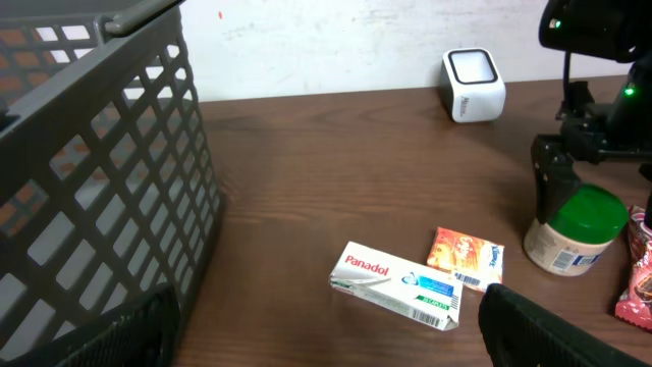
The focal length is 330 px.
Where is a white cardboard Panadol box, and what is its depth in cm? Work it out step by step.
Position in the image: (403, 285)
Edges: (339, 261), (458, 307)
Span in the image = sqrt((458 - 339)**2 + (307 - 261)**2) = 128 px
Real span ~ 12.5 cm
Distance from the camera = focal length * real span / span in the image = 330 * 12.5 / 128 = 32.2 cm
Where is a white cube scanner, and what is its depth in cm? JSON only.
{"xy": [472, 86], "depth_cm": 53.5}
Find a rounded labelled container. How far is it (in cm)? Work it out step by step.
Position in the image: (566, 243)
Edges: (542, 268), (606, 191)
Span in the image = sqrt((606 - 542)**2 + (268 - 191)**2) = 100 px
Real span ~ 10.0 cm
Distance from the camera = focal length * real span / span in the image = 330 * 10.0 / 100 = 33.0 cm
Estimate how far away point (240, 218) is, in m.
0.44
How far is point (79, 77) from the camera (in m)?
0.16
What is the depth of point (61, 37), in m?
0.33
